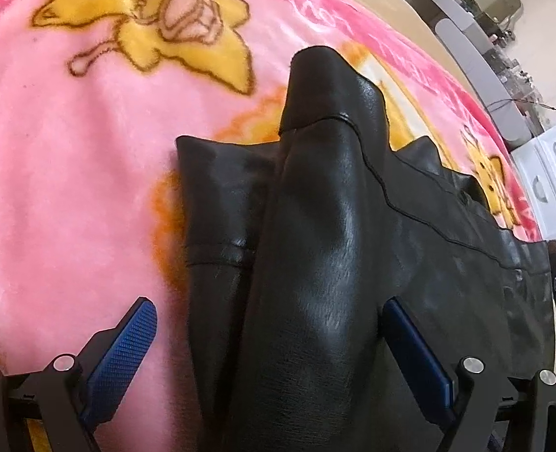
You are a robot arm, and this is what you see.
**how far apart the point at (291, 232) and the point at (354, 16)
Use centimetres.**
around 48.6 cm

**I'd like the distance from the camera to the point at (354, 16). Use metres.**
around 0.410 m

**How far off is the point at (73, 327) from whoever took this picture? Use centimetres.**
around 9.2 cm

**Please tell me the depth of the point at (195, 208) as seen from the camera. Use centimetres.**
around 12.4 cm

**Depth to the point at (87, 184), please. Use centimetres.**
around 11.7 cm

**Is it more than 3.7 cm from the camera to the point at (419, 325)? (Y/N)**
Y

